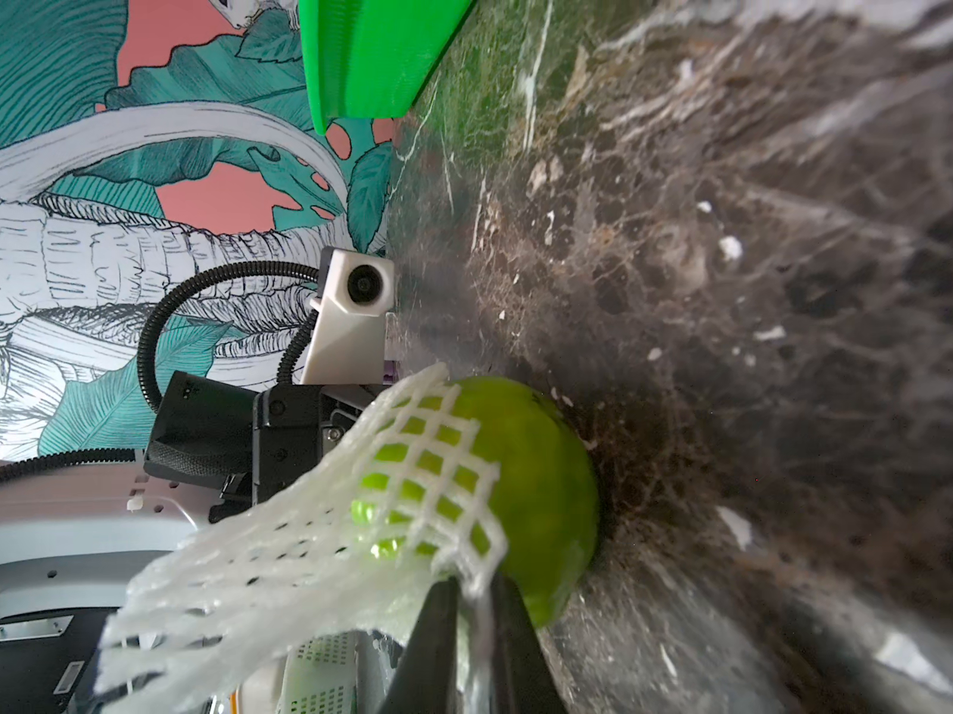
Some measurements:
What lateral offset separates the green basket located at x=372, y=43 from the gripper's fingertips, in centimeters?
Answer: Roughly 6.6 cm to the left.
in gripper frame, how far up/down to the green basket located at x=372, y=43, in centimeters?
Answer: Go 14.9 cm up.
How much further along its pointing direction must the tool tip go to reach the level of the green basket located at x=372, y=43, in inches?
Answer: Something like 10.5 in.
